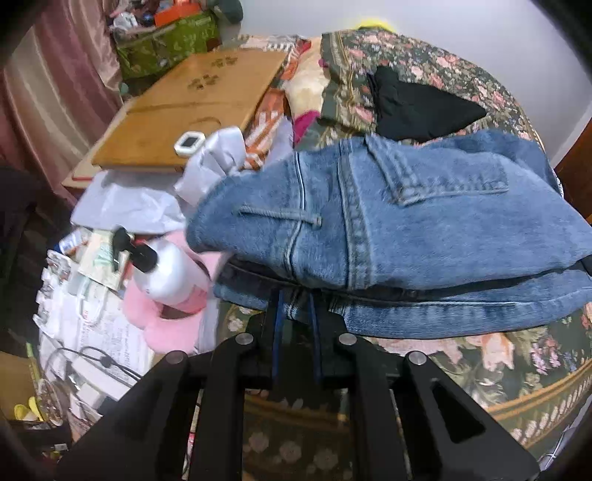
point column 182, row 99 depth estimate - 370 mm
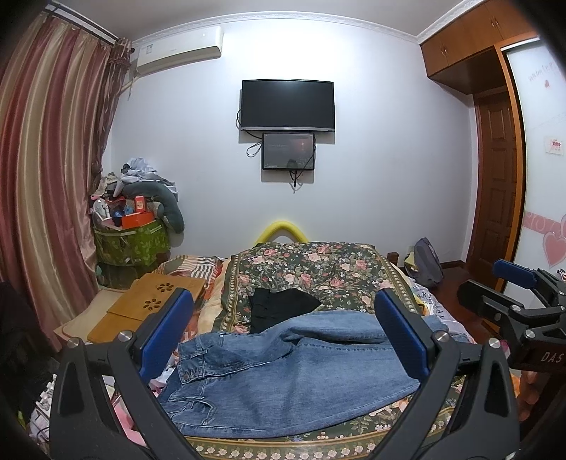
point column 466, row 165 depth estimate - 1674 mm
